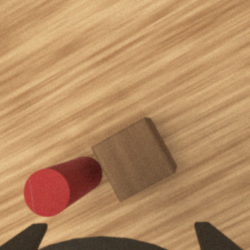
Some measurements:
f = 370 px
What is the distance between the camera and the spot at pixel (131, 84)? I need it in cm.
29.8 cm
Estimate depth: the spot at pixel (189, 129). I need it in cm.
29.0 cm
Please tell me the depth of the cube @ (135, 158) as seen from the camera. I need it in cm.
25.4 cm
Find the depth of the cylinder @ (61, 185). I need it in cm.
22.2 cm
